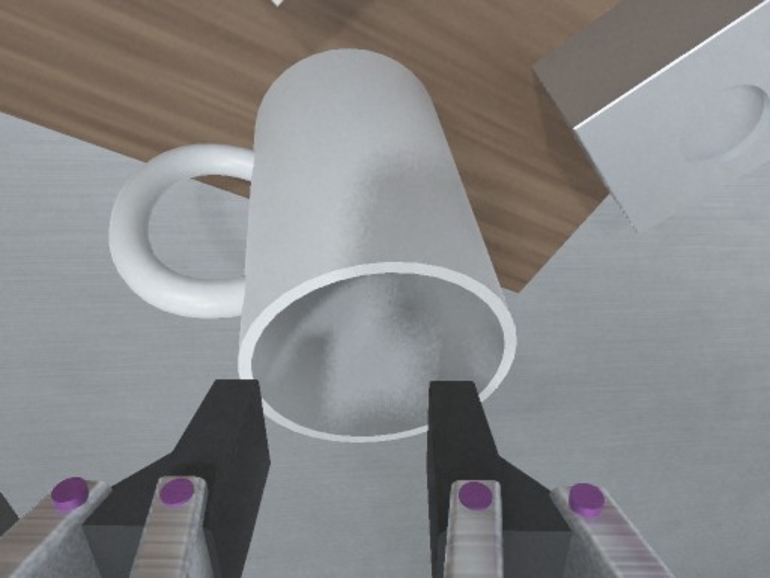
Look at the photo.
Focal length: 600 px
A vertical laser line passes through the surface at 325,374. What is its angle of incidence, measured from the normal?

approx. 90°

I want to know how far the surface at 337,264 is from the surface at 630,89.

approx. 11.0 centimetres

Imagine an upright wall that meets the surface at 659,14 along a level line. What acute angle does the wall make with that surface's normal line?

approx. 90°

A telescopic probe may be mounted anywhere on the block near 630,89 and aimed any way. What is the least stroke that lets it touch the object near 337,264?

approx. 3.7 centimetres

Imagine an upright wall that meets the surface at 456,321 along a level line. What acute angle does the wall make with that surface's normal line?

approx. 90°

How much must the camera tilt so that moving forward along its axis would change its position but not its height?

approx. 45°

